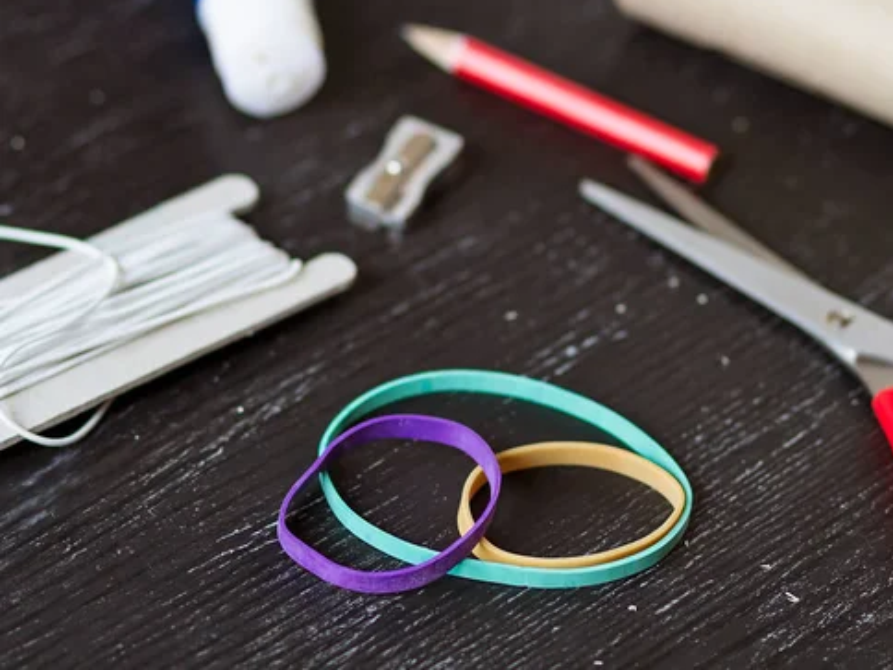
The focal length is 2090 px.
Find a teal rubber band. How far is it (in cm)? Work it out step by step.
Pixel: (504, 392)
Opposite edges: (323, 432), (689, 514)
Apparent size = √((689 - 323)² + (514 - 432)²) = 375 px
True size ≈ 6.7 cm
Distance from the camera = focal length × true size / apparent size = 2090 × 6.7 / 375 = 37.3 cm
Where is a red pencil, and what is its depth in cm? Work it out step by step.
Pixel: (565, 102)
Opposite edges: (403, 32), (709, 165)
Apparent size = √((709 - 403)² + (165 - 32)²) = 334 px
True size ≈ 6.8 cm
Distance from the camera = focal length × true size / apparent size = 2090 × 6.8 / 334 = 42.6 cm
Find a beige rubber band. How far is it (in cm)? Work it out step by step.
Pixel: (574, 460)
Opposite edges: (458, 508), (681, 488)
Apparent size = √((681 - 458)² + (508 - 488)²) = 224 px
True size ≈ 3.9 cm
Distance from the camera = focal length × true size / apparent size = 2090 × 3.9 / 224 = 36.4 cm
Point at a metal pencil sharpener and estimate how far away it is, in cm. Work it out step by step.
Pixel: (401, 174)
Opposite edges: (357, 224), (441, 128)
Apparent size = √((441 - 357)² + (224 - 128)²) = 128 px
True size ≈ 2.5 cm
Distance from the camera = focal length × true size / apparent size = 2090 × 2.5 / 128 = 40.8 cm
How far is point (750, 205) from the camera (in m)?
0.413
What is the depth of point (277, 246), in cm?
40.0
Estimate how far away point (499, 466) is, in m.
0.362
